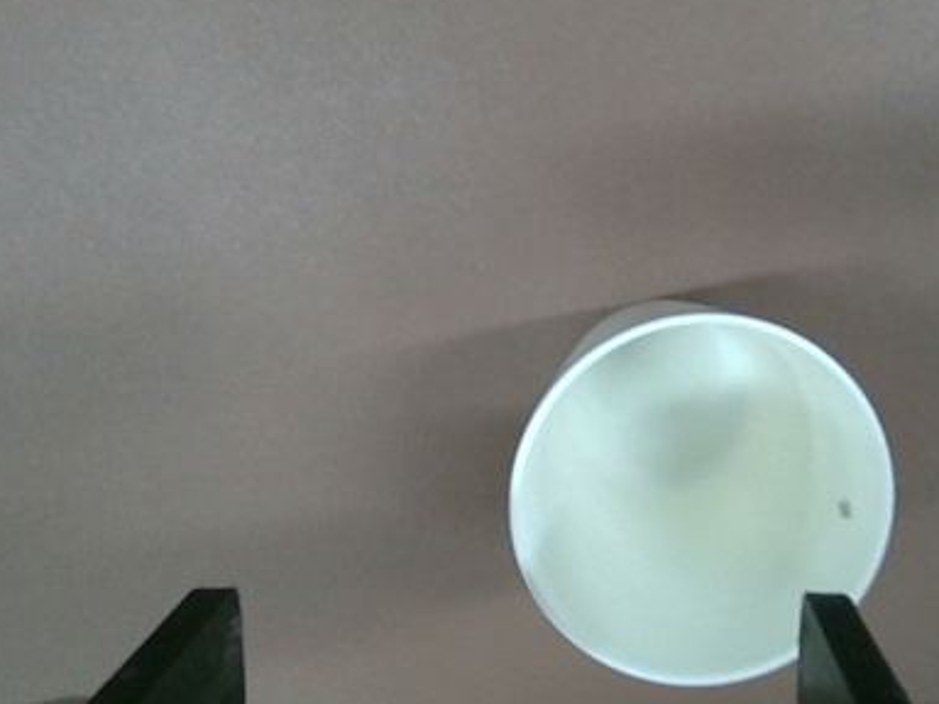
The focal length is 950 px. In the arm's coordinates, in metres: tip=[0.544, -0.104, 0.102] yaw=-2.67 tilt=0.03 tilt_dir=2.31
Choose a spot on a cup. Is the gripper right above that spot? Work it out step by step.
Cup: pixel (705, 465)
Going straight down, the gripper lands at: (528, 578)
Gap right in the picture ≈ 0.046 m
Gap up in the picture ≈ -0.002 m
Picture right, in the arm's axes = (cos(yaw), sin(yaw)) = (cos(-2.67), sin(-2.67)) = (-0.891, -0.454)
Picture up, in the arm's axes = (-sin(yaw), cos(yaw)) = (0.454, -0.891)
Move = gap right × picture right + gap up × picture up = 0.046 × (-0.891, -0.454) + (-0.002) × (0.454, -0.891) = (-0.042, -0.019) m
Target = tip + move = (0.544, -0.104) + (-0.042, -0.019) = (0.502, -0.123) m
Distance to move = √((-0.042)² + (-0.019)²) = 0.046 m
Lined up (within 0.02 m)? 0.046 ≥ 0.02, so no
